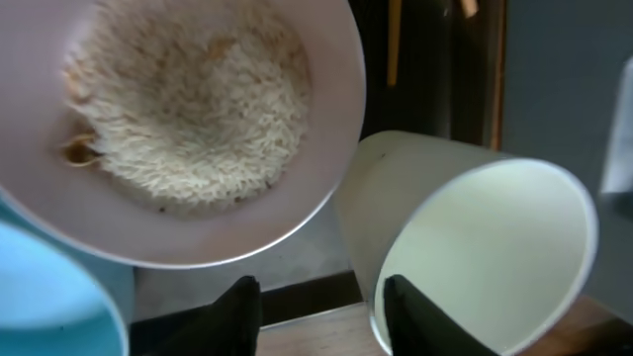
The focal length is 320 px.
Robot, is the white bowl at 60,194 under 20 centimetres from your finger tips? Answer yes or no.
yes

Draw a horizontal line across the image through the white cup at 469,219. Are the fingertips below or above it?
The fingertips appear below the white cup at 469,219 in the image.

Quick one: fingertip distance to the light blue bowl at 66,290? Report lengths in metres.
From the fingertips, the distance to the light blue bowl at 66,290 comes to 0.142 metres.

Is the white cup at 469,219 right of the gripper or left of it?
Measured against the claw, the white cup at 469,219 lies right.

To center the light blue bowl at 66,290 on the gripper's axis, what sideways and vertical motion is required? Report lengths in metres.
The in-plane displacement from the gripper axis to the light blue bowl at 66,290 amounts to 0.125 metres to the left and 0.048 metres down.

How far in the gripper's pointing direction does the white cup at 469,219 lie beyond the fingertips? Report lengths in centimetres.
Measured along the approach axis, the fingertips are short of the white cup at 469,219 by 4.7 centimetres.

